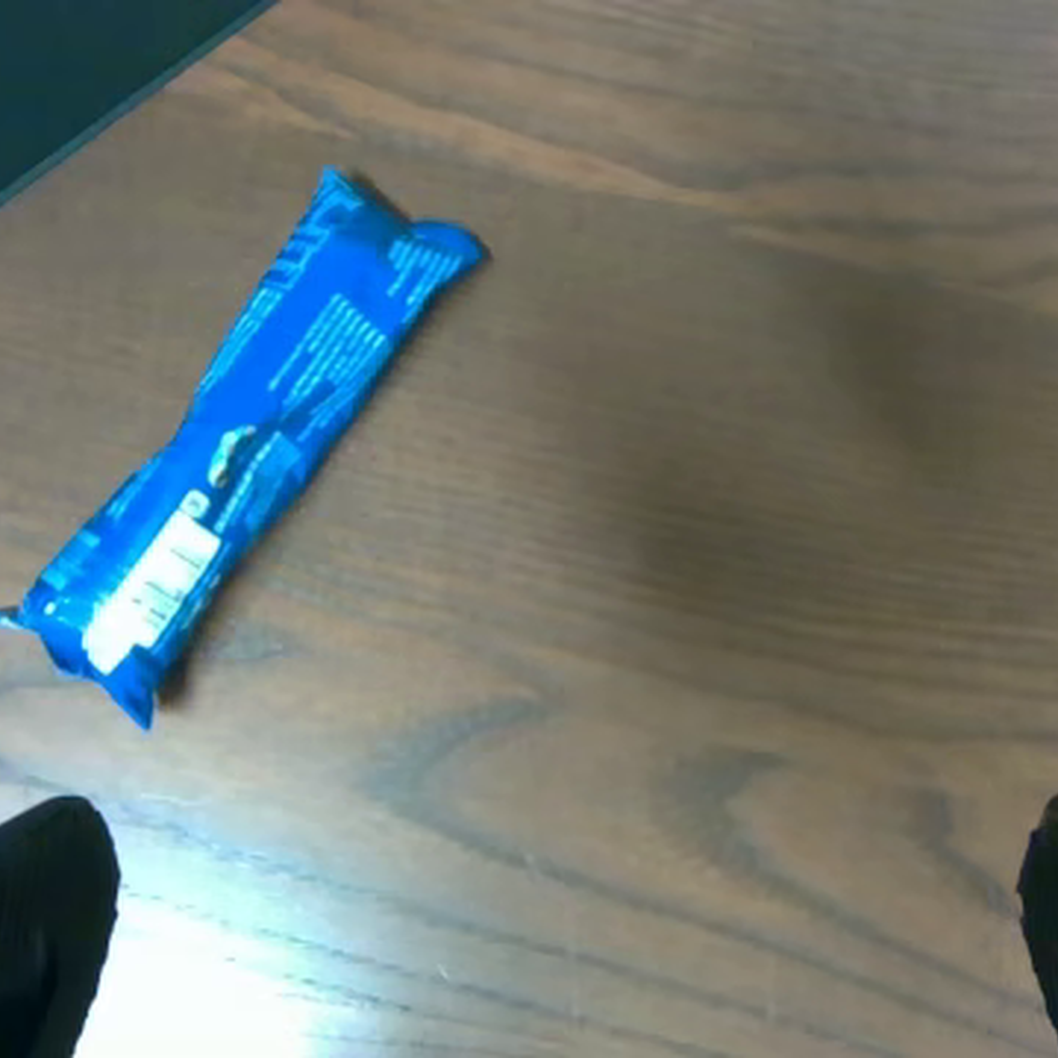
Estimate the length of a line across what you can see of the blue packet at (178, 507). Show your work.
Physical span ~ 16.8 cm
Opposite edges: (62, 671), (392, 209)
Apparent span = sqrt((392 - 62)**2 + (671 - 209)**2) = 568 px
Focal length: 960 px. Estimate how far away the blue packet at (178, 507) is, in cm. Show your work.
Distance = focal length * physical span / apparent span = 960 * 16.8 / 568 = 28.4 cm
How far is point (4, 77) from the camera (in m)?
0.293
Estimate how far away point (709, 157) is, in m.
0.355
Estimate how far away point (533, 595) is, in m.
0.313
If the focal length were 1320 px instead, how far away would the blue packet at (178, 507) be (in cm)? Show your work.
Distance = focal length * physical span / apparent span = 1320 * 16.8 / 568 = 39.0 cm
